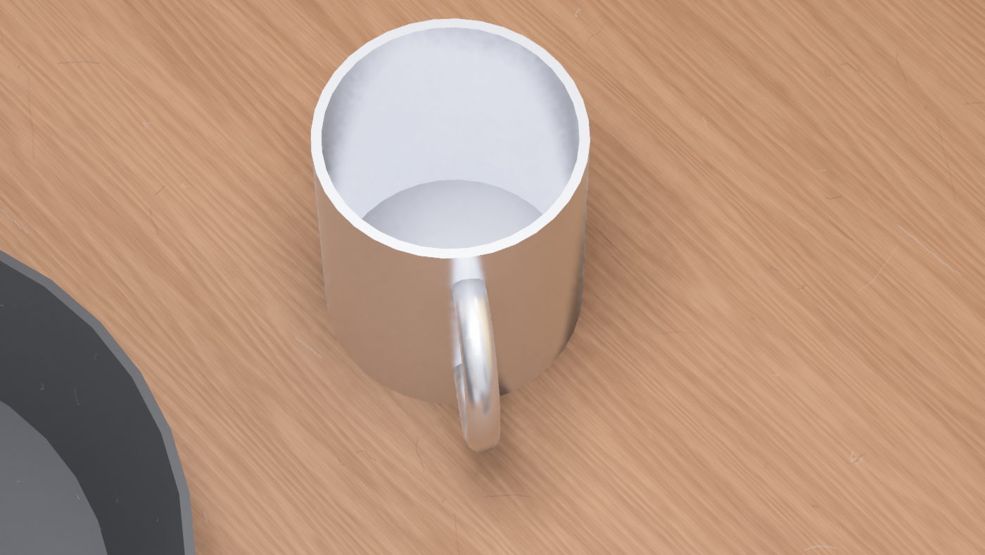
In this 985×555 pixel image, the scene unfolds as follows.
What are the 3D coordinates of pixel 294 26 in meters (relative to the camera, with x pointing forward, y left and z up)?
(1.061, 0.065, 0.082)

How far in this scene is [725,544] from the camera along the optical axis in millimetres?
973

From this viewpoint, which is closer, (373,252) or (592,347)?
(373,252)

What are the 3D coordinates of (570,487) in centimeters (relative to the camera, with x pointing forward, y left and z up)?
(98.2, -2.4, -6.3)

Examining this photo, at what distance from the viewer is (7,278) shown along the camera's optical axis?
96.7 centimetres

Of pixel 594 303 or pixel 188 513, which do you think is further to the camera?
pixel 594 303

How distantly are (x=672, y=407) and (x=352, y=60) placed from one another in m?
0.15

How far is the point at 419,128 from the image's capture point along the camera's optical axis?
998 millimetres

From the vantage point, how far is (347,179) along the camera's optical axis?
991 mm

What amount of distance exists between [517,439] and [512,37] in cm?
12.6

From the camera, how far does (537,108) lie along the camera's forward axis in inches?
38.25

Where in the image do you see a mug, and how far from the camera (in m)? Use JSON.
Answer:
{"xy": [452, 179], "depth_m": 1.028}

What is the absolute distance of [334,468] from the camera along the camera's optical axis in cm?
98.5

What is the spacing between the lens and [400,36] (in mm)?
949

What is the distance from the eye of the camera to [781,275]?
1.02 metres

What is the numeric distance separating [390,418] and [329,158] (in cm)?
8.6

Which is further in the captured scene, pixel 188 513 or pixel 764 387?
pixel 764 387

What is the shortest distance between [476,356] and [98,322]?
0.12m
